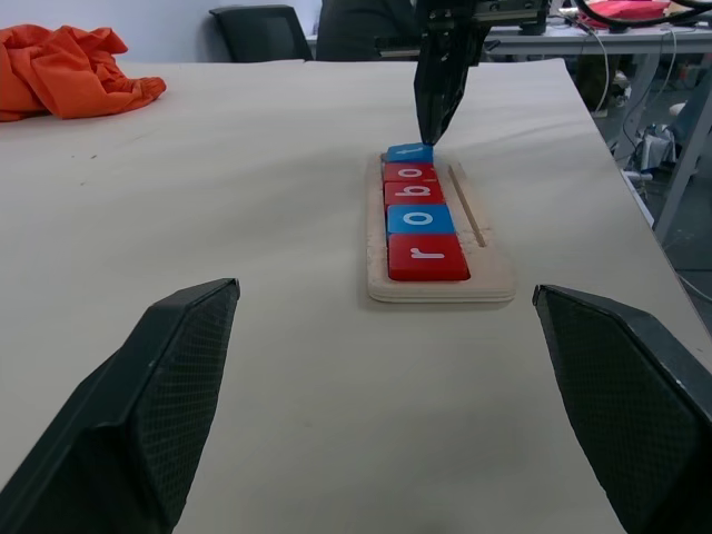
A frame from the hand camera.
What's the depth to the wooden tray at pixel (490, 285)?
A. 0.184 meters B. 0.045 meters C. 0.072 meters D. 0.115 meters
A
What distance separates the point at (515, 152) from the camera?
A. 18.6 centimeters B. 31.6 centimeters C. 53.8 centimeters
B
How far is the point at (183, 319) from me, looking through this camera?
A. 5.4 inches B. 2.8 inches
B
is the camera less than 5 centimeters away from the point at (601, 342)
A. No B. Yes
A
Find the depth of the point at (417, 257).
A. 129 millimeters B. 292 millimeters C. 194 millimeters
C
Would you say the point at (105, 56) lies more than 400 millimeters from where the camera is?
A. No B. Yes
B
